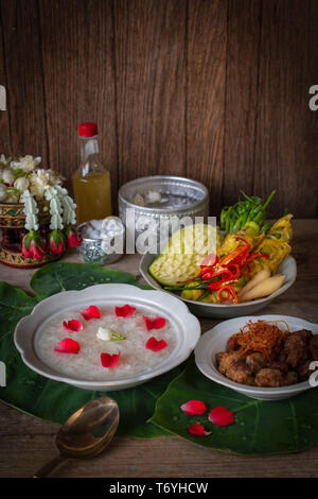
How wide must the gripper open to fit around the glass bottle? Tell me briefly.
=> Maybe 5.5 cm.
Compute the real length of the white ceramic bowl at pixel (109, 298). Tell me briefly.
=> around 22.6 cm
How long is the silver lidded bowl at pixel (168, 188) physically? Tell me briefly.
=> Estimated 14.1 cm.
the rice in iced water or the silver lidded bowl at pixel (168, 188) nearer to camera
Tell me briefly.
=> The rice in iced water is closer to the camera.
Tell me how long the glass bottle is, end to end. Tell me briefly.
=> It's about 14.7 cm long.
